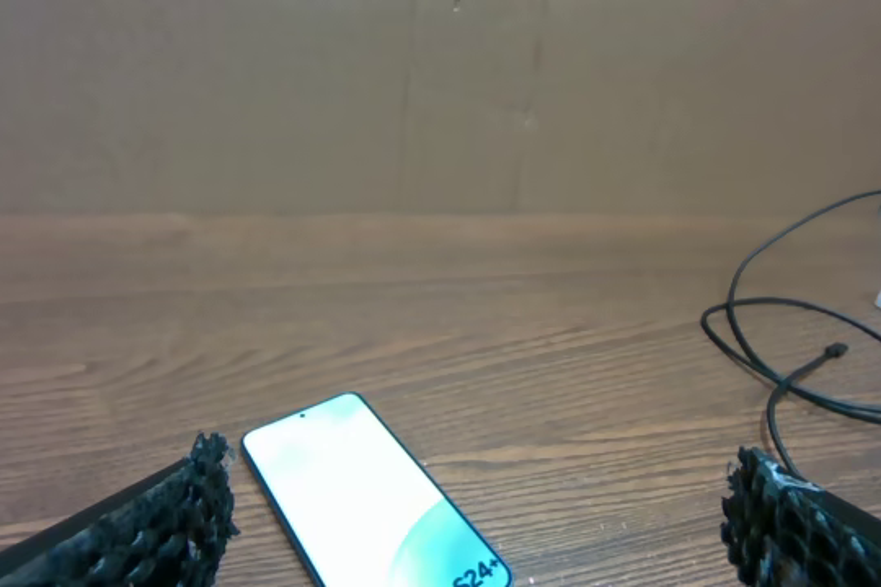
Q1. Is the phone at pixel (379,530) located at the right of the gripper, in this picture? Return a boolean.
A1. False

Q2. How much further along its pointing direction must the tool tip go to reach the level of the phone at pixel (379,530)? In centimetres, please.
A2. ~11.1 cm

